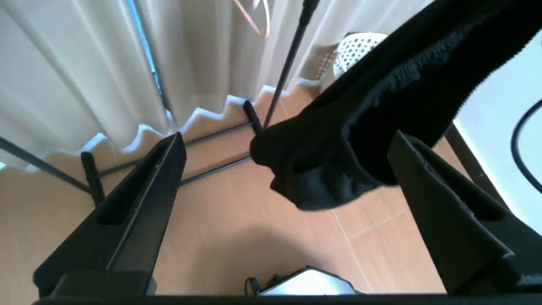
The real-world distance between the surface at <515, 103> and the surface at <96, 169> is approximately 1.89 metres.
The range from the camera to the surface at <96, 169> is 1.21 metres.
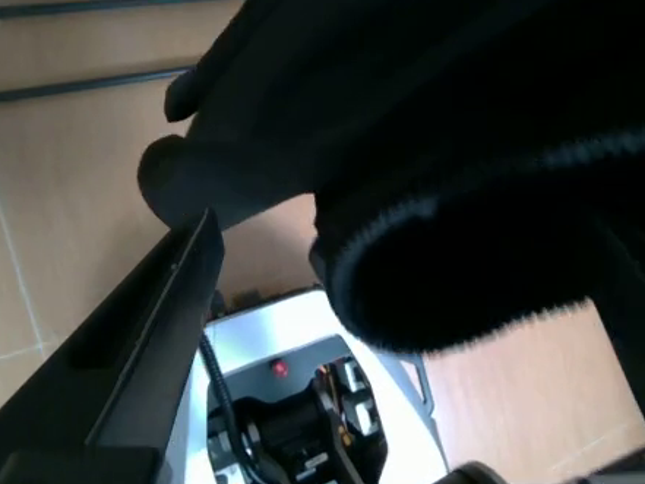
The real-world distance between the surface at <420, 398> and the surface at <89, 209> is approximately 0.83 metres.
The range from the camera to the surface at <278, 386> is 0.95 metres.
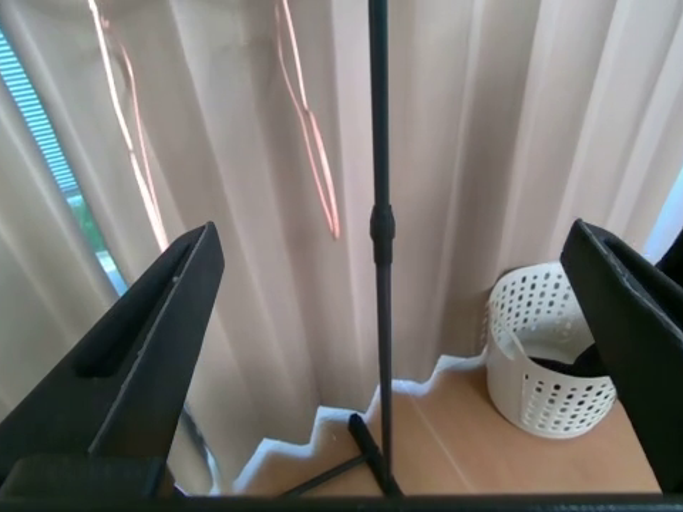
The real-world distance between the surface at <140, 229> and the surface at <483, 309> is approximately 0.92 metres.
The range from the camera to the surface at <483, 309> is 1.29 metres.
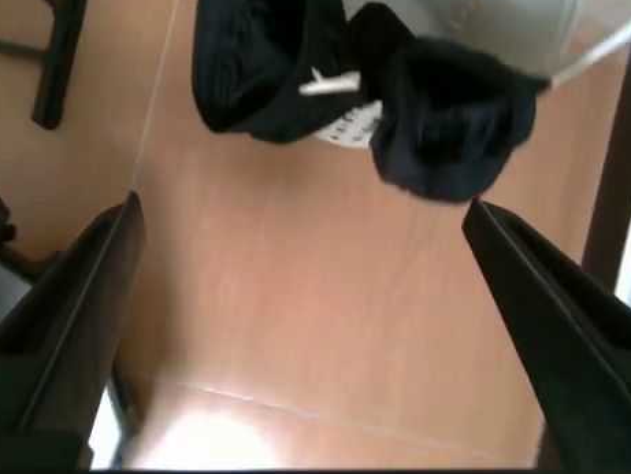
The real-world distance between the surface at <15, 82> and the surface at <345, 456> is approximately 0.91 metres.
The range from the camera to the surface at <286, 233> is 0.81 metres.
